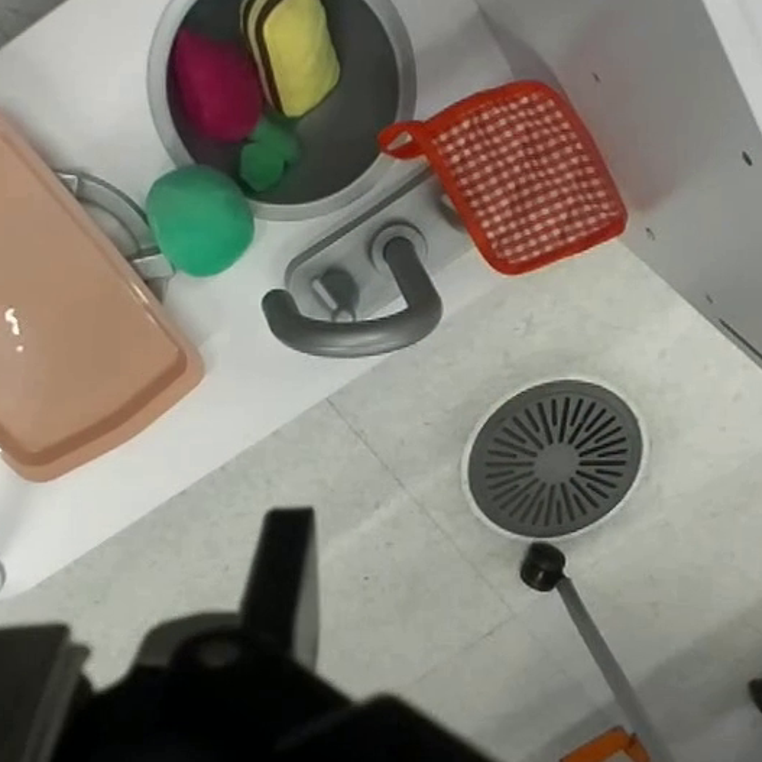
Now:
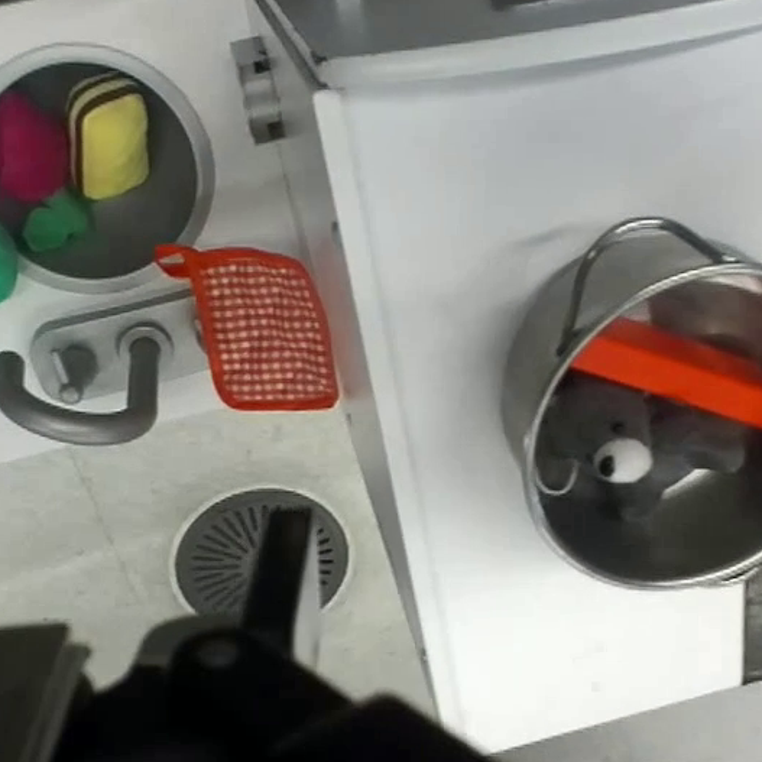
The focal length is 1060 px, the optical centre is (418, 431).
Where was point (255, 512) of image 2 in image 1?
[529, 413]
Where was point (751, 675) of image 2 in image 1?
out of view
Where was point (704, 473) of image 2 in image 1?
out of view
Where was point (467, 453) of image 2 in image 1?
out of view
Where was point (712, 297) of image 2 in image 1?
out of view
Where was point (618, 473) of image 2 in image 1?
out of view
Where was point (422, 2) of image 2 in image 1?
out of view
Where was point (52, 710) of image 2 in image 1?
on the gripper
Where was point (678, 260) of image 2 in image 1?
out of view
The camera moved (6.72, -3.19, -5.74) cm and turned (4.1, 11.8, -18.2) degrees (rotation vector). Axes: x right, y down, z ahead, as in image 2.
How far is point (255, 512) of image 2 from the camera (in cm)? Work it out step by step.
Match in image 1: (529, 413)
Lens distortion: small
Corrected for the turn = (529, 413) rotated by (-4.1, -11.8, 18.2) degrees = (302, 489)
Parallax in x = 302 − 255 = 47 px
Pixels from centre = 302 − 418 = -116 px
Depth = (focal length × move right − pixels from centre × move ahead) / parallax = (1060 × 6.72 − (-116) × (-5.74)) / 47 = (7123.2 − 665.84) / 47 = 6457.36 / 47 = 137.4 cm
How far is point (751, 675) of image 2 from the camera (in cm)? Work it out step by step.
Match in image 1: out of view, so can't triangulate
Depth ≈ 47.4 cm
